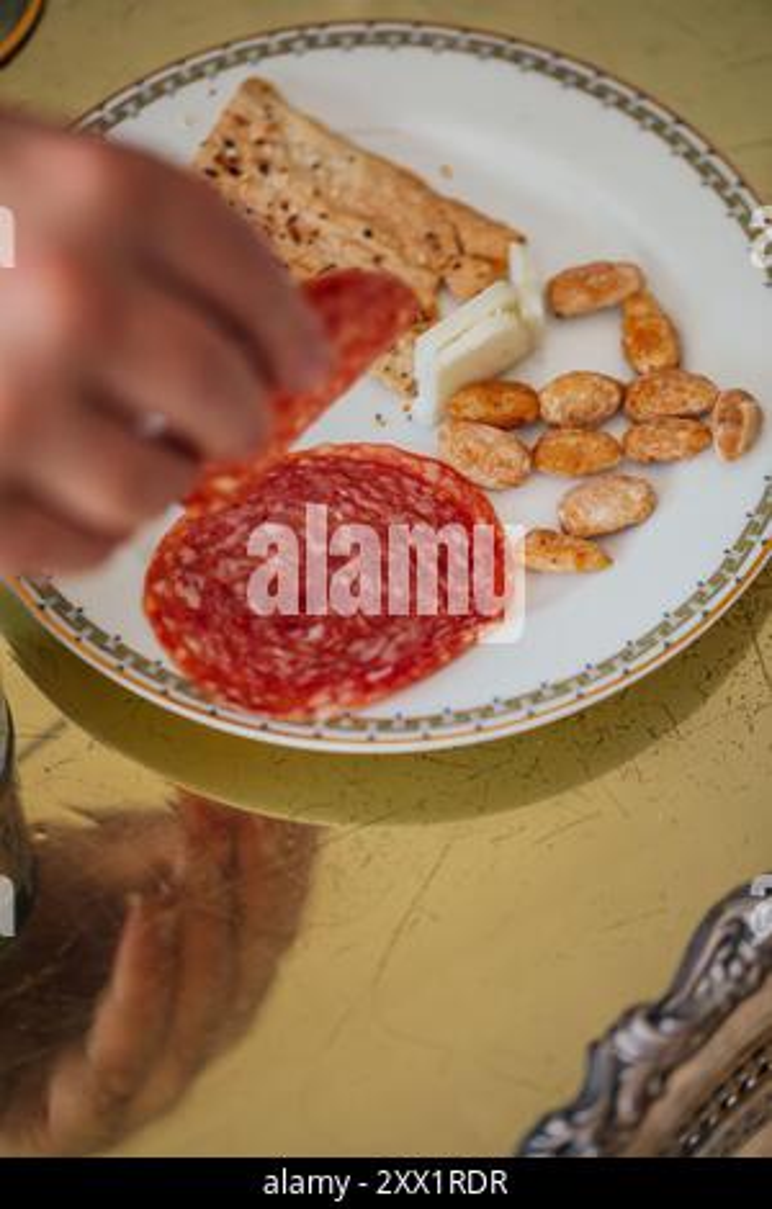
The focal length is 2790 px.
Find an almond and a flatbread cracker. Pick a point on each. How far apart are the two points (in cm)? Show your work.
Almond: at (593, 286), depth ~ 66.3 cm
Flatbread cracker: at (348, 209), depth ~ 68.5 cm
Gap in the image plane ~ 6.2 cm
Depth gap = 68.5 - 66.3 = 2.2 cm
Distance = sqrt(gap in the image plane**2 + depth gap**2) = sqrt(6.2**2 + 2.2**2) = 6.6 cm
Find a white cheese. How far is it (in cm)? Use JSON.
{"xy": [477, 340], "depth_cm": 64.8}
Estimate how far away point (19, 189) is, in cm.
44.0
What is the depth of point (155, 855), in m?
0.598
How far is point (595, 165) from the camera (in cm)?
68.9
